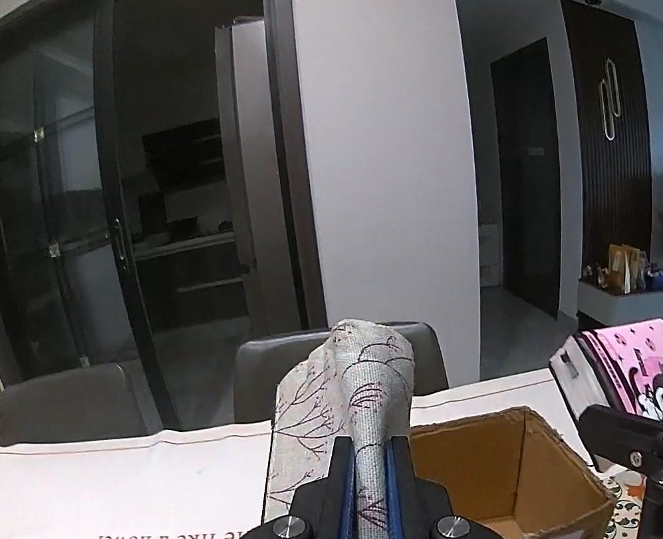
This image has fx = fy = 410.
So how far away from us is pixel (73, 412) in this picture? 0.65 meters
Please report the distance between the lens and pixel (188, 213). 3.52 meters
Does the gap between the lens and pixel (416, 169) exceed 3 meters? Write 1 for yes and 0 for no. 0
